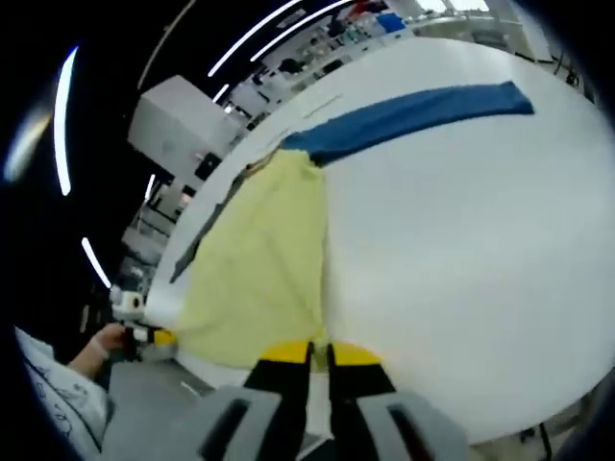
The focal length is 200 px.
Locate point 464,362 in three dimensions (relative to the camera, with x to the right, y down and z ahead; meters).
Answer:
(0.073, 0.058, 0.067)

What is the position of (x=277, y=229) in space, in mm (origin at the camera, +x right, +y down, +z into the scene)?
(-43, -18, 216)

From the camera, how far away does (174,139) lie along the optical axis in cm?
203.1

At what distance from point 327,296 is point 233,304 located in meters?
0.131

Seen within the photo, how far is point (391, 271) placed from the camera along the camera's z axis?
11.8 cm

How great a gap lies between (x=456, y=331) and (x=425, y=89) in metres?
0.305

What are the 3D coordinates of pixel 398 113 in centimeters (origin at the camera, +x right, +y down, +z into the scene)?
(10.2, -16.6, 19.9)

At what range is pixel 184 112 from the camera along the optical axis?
1.883 meters

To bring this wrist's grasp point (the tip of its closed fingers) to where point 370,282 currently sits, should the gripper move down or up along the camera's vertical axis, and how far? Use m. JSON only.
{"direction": "up", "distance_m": 0.032}

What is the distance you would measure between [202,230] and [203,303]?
0.934ft

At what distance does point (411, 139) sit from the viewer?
0.492 feet

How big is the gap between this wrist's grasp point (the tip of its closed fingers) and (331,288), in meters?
0.028

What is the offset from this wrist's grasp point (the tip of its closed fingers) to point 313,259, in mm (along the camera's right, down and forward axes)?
(-14, -44, 34)

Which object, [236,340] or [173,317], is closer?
[236,340]

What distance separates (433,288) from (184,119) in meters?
3.125

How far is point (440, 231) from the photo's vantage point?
0.348ft

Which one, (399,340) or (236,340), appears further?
(236,340)

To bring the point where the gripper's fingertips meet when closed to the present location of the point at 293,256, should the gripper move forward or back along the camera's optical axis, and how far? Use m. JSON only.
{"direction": "forward", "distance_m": 0.051}

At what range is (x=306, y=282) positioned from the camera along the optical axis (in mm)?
157

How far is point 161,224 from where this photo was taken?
14.465ft

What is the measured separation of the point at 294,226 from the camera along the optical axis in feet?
0.654

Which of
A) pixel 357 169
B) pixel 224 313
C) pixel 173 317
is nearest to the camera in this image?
pixel 357 169

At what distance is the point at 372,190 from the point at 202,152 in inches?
116.47

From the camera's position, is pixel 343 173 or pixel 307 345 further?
pixel 343 173

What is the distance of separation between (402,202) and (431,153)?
0.053m

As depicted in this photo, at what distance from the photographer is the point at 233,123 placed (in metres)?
2.127

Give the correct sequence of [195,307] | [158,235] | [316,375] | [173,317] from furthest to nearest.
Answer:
[158,235] → [173,317] → [195,307] → [316,375]
